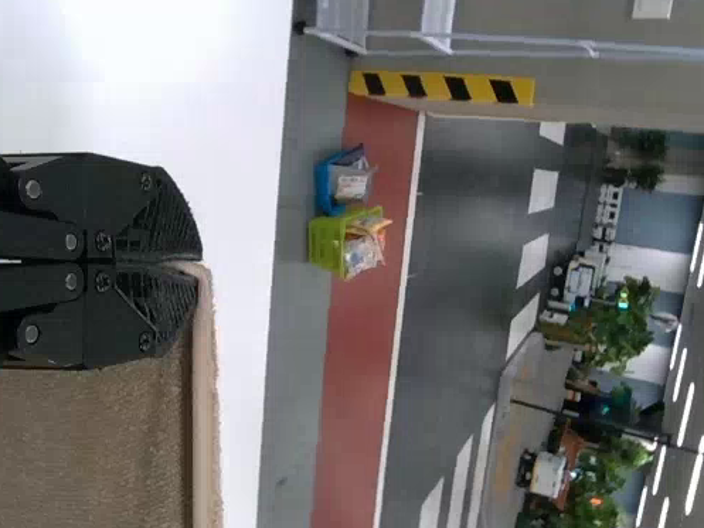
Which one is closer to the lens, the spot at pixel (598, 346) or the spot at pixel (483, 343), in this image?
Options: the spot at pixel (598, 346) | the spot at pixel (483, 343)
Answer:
the spot at pixel (483, 343)
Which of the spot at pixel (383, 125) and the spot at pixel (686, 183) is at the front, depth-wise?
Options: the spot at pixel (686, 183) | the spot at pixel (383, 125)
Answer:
the spot at pixel (383, 125)
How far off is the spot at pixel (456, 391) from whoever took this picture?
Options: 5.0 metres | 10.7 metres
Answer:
5.0 metres
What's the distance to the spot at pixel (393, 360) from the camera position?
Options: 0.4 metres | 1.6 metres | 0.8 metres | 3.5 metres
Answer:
3.5 metres
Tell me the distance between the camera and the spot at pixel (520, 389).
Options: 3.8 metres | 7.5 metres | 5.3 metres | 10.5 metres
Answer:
7.5 metres
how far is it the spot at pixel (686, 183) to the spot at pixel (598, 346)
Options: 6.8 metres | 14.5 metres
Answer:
6.8 metres
